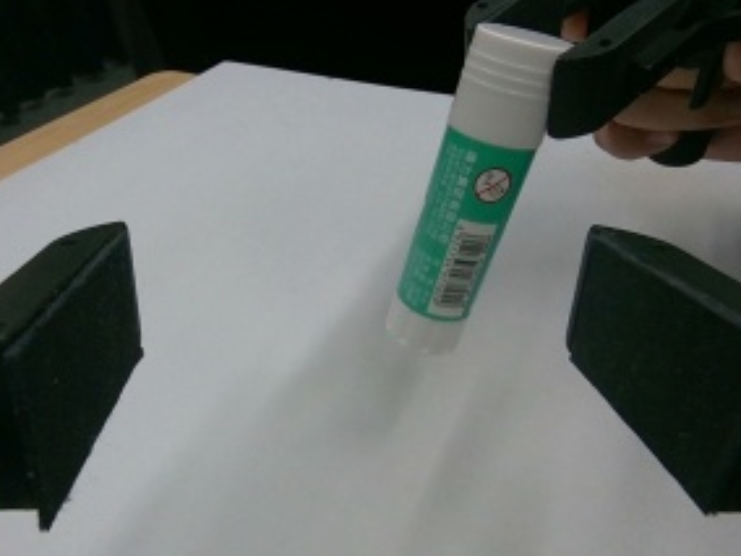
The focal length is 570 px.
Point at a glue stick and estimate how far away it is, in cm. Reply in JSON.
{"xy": [465, 197], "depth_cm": 16.2}
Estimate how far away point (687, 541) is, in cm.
18.3
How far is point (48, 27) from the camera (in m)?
2.153
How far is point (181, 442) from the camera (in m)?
0.228
